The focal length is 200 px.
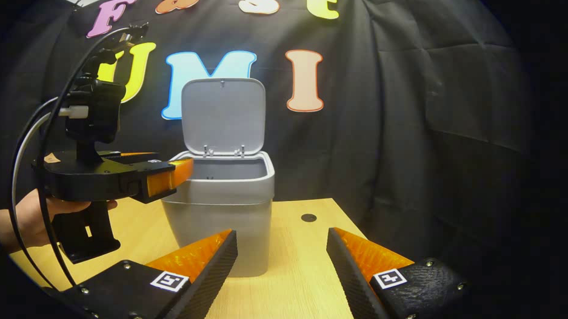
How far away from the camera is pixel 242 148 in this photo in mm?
452

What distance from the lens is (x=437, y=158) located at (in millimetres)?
593

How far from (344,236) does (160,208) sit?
2.254ft

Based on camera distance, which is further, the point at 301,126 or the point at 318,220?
the point at 301,126

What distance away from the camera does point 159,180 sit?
0.179 meters

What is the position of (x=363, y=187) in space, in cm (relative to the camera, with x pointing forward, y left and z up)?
(85.3, -37.3, -15.6)

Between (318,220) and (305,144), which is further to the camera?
(305,144)

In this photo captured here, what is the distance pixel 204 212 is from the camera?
0.281 metres

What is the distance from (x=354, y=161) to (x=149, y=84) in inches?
37.66

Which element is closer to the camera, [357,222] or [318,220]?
[318,220]

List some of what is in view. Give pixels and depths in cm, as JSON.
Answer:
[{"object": "wooden table", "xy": [288, 290], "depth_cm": 32.6}, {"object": "grey bin", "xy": [221, 211], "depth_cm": 28.7}]

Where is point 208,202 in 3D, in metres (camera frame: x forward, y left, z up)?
(0.277, 0.115, -0.076)

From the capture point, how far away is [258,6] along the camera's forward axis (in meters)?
0.586

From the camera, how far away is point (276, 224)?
0.632 meters

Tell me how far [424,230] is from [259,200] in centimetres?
79.2

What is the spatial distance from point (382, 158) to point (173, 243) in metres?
0.861

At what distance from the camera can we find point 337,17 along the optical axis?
2.210 ft

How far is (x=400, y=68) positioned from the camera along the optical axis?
0.645 metres
